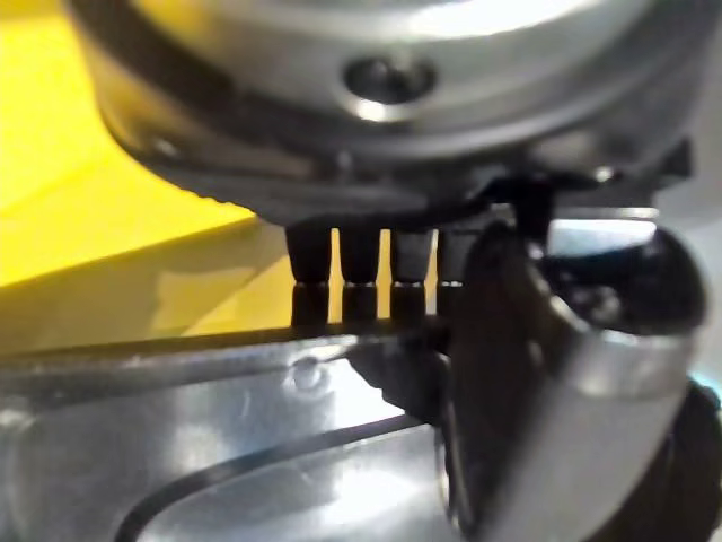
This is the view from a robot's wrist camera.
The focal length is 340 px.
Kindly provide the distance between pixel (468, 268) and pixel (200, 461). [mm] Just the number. 70
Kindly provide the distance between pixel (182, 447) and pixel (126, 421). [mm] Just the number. 12
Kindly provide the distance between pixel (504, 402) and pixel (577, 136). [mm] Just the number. 36
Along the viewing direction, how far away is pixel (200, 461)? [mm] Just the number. 74
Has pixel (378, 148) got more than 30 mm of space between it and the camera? yes
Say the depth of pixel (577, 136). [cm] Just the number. 4.2
